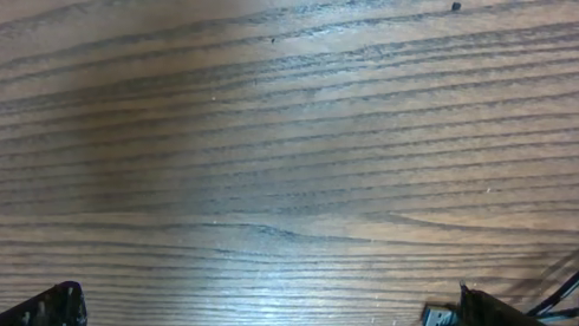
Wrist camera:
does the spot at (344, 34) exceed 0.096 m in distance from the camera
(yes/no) yes
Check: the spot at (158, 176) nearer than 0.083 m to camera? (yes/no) no
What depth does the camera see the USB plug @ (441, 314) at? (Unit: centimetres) approx. 21.5 cm
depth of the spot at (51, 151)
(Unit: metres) approx. 0.163 m
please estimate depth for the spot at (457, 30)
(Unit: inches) approx. 6.5 in
